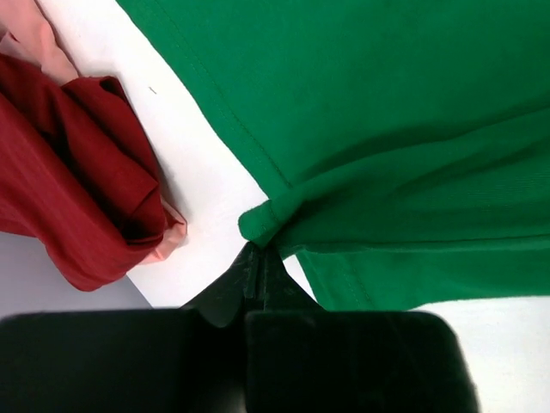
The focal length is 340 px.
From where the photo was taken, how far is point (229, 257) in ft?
0.882

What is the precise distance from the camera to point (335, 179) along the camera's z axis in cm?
15.2

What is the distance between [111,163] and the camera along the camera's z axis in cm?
23.6

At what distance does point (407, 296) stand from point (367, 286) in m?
0.024

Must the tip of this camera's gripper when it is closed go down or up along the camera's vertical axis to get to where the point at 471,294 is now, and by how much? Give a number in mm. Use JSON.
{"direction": "down", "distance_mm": 23}

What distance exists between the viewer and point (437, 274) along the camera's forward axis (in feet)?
0.532

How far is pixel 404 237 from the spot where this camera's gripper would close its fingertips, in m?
0.066

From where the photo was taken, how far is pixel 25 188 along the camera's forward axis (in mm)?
276

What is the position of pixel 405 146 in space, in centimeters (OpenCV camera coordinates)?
(5.3, -2.7, 13.8)

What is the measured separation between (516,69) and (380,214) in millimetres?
75

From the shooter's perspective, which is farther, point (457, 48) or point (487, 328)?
point (487, 328)

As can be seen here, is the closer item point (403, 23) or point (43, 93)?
point (403, 23)

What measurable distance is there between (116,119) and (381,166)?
188mm

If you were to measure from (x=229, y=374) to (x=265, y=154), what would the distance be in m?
0.141

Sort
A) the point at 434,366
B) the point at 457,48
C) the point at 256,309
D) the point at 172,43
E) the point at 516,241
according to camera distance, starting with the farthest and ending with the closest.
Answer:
1. the point at 172,43
2. the point at 516,241
3. the point at 457,48
4. the point at 256,309
5. the point at 434,366

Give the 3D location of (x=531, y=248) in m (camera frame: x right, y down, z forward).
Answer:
(0.101, 0.015, 0.132)

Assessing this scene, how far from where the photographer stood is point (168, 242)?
0.905 feet

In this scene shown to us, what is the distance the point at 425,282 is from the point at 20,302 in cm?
43.6

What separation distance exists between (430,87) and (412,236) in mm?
66

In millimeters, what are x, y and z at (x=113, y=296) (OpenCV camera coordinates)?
(-218, 113, 446)

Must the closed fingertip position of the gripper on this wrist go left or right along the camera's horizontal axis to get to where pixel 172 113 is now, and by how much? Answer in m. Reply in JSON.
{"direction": "left", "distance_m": 0.062}

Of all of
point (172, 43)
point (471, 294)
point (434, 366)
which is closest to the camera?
point (434, 366)

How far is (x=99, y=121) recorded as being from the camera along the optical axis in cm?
23.7

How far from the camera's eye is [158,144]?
0.242 meters

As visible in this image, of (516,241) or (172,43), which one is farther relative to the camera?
(172,43)

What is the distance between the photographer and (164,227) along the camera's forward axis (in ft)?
0.881

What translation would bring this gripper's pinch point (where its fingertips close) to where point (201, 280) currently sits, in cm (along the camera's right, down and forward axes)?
(-6.6, 4.9, 17.0)
